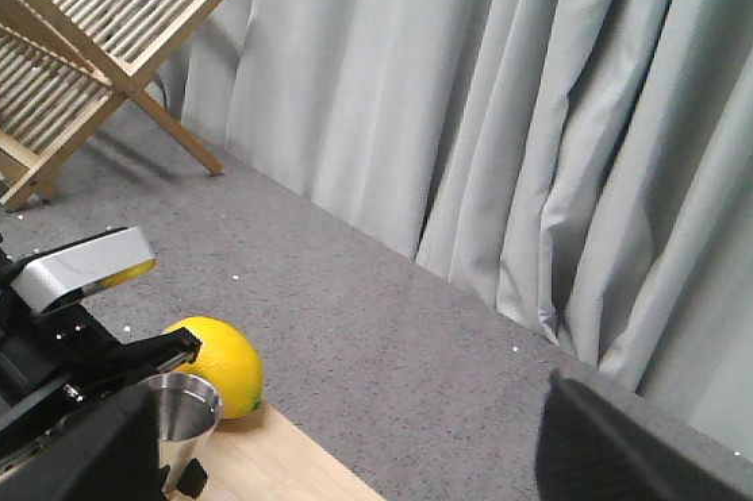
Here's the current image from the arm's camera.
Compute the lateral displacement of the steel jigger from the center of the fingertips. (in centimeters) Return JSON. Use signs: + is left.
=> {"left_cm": 8.7}
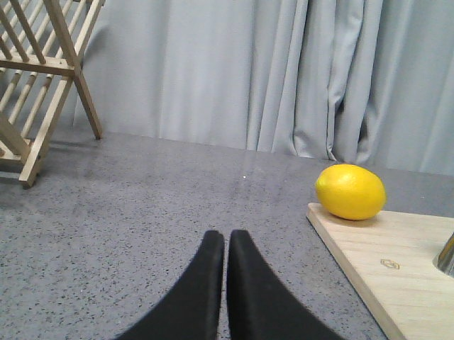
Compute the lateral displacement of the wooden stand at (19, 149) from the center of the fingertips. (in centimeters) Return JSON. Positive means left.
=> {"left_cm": 24.3}
